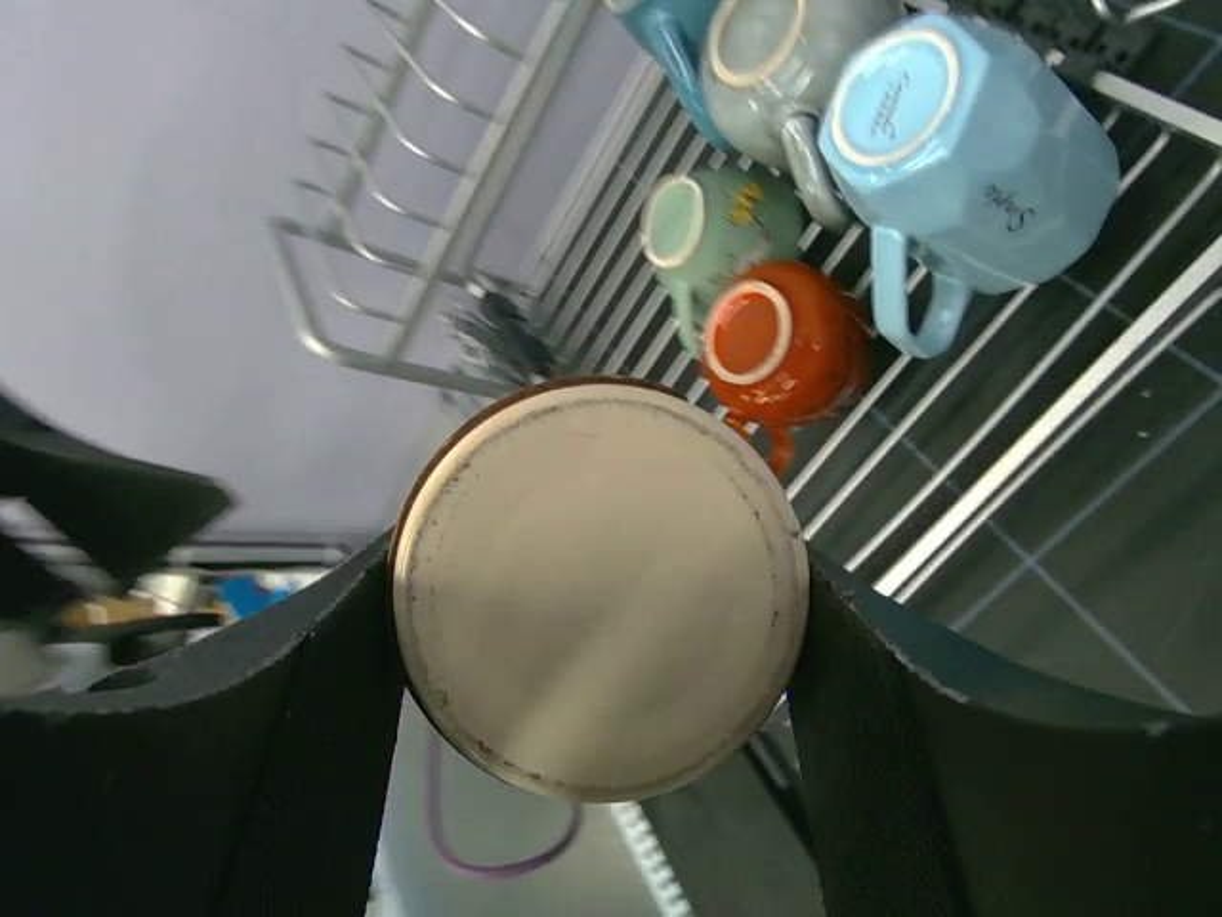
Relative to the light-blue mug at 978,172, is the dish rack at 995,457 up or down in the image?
Down
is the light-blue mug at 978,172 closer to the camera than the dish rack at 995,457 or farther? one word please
Closer
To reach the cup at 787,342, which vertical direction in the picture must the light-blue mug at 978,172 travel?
Down
